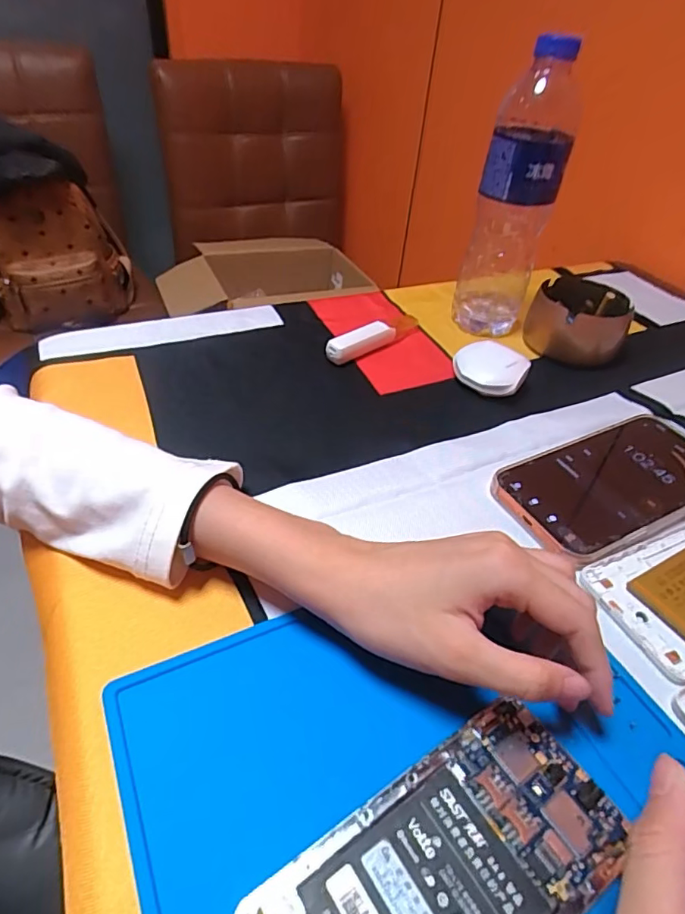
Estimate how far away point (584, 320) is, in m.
0.464
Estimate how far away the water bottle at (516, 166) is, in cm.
45.4
